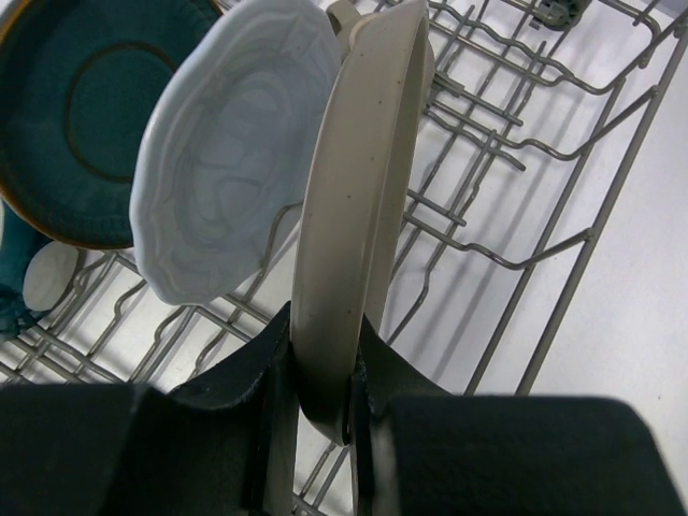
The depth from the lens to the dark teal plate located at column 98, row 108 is 192 millimetres.
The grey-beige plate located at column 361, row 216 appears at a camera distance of 87 millimetres.
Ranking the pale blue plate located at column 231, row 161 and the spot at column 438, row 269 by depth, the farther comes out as the spot at column 438, row 269.
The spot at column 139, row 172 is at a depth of 139 millimetres.
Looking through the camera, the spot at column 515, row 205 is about 281 millimetres away.
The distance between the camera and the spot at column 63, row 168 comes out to 191 millimetres.
